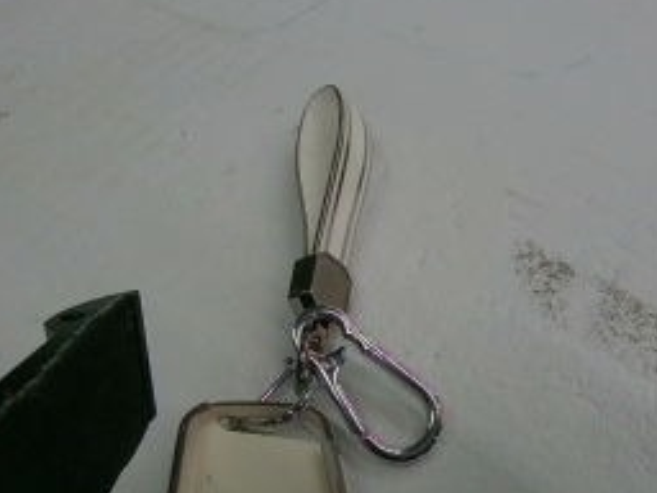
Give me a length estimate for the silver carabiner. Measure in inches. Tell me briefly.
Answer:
It measures roughly 1.8 inches.
